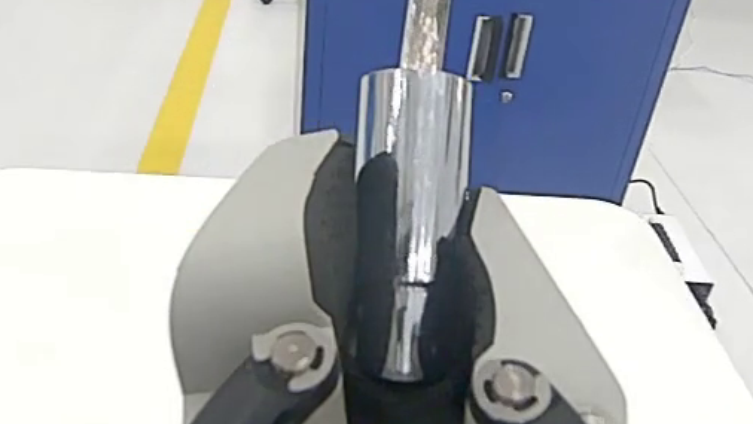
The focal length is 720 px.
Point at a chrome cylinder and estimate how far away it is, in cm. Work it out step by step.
Location: (418, 113)
Opposite edges: (400, 380), (417, 71)
Apparent size = √((417 - 400)² + (380 - 71)²) = 309 px
Actual size ≈ 4.9 cm
Distance from the camera = focal length · actual size / apparent size = 720 · 4.9 / 309 = 11.4 cm
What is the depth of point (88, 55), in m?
2.191
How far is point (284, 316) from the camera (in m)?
0.091
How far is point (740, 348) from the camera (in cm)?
151.9
